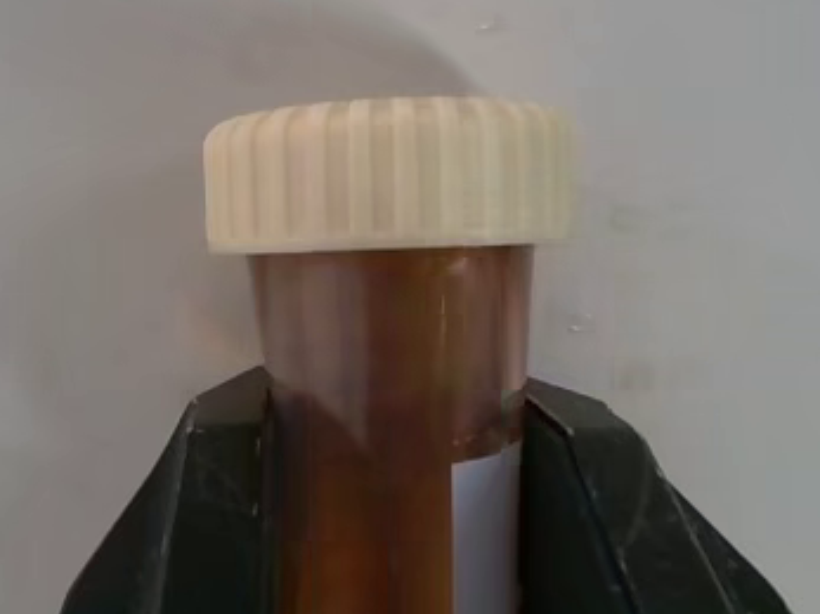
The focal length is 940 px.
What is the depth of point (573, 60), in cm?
10.2
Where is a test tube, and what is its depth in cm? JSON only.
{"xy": [388, 220], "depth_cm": 7.3}
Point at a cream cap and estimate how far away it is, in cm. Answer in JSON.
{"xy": [435, 168], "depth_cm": 7.2}
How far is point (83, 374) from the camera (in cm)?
10.4
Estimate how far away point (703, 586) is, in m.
0.065
